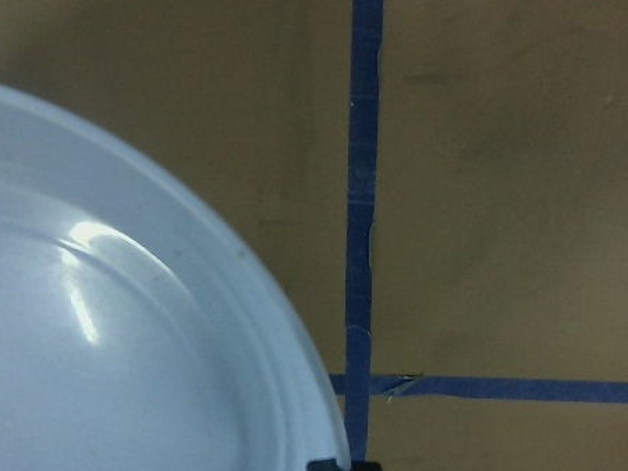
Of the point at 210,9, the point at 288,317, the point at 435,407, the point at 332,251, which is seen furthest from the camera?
the point at 435,407

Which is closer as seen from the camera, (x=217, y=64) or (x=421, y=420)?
(x=217, y=64)

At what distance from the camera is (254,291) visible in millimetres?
154

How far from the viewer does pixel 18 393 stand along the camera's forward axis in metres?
0.17

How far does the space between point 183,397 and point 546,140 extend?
0.481ft

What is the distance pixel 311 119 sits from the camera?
0.23 metres

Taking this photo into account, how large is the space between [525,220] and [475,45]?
64 millimetres

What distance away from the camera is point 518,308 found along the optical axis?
0.24m

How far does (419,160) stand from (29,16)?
0.462 feet

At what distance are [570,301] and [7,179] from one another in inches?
7.65

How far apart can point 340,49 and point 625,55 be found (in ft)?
0.30

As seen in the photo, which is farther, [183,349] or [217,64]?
[217,64]

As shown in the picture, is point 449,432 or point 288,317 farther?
point 449,432

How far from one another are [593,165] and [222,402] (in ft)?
0.49

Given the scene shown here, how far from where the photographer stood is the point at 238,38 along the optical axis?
0.22 meters

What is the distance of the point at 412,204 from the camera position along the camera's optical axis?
0.763 ft

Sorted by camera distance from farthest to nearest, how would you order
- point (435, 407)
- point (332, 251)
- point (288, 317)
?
1. point (435, 407)
2. point (332, 251)
3. point (288, 317)

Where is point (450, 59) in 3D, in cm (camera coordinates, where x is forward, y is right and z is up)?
(21.7, 4.5, 5.8)

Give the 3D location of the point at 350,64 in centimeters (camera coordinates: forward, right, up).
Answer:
(21.9, 1.2, 5.7)

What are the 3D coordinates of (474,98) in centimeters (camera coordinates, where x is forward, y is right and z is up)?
(22.0, 5.3, 4.6)

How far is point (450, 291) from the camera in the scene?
9.60 inches

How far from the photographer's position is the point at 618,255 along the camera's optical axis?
0.24 m

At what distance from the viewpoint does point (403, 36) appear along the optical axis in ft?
0.71
